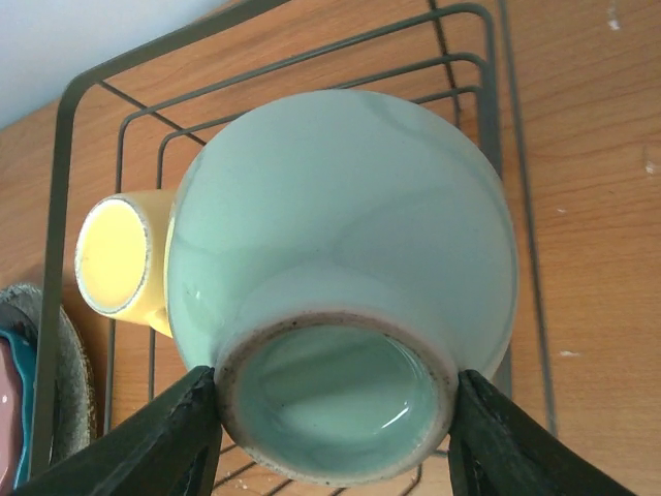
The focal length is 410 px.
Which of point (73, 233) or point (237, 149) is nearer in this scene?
point (237, 149)

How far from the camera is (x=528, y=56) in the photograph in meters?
0.224

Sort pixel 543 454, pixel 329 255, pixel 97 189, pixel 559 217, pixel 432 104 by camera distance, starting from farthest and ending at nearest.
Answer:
pixel 97 189 → pixel 432 104 → pixel 559 217 → pixel 329 255 → pixel 543 454

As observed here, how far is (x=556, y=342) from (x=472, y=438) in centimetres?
15.5

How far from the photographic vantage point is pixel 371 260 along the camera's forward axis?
0.287ft

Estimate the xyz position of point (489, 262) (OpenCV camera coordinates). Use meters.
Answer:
(0.038, 0.004, 0.097)

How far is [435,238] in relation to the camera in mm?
92

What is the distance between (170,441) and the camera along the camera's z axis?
0.067 metres

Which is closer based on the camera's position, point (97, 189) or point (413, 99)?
point (413, 99)

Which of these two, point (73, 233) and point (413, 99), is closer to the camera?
point (413, 99)

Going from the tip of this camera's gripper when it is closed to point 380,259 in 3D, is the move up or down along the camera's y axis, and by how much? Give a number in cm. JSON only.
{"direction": "up", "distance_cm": 3.0}

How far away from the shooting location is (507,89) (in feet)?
0.747

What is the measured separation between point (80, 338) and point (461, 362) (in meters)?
0.393

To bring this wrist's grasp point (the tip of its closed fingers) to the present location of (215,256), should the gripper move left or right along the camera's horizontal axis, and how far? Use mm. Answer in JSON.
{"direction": "left", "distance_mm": 28}

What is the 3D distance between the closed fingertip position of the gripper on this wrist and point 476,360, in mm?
35

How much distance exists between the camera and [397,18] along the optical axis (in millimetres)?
266

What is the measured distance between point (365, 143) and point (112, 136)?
400 mm

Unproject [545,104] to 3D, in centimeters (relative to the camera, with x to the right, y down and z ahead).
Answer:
(11.7, -7.7, 21.7)

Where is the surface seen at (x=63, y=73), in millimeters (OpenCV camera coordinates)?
(-295, -191, 443)

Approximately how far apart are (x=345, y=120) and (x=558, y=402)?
0.189 metres

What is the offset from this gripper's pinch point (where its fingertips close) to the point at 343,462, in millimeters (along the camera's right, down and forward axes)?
(2, 17, -4)

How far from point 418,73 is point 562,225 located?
0.127 meters

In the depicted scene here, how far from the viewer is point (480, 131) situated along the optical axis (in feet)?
0.750

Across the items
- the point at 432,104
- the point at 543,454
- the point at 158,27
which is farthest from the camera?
the point at 158,27

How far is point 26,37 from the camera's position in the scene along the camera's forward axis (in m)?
0.383

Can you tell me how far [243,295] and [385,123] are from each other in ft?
0.172

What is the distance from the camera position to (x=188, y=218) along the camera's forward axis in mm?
101
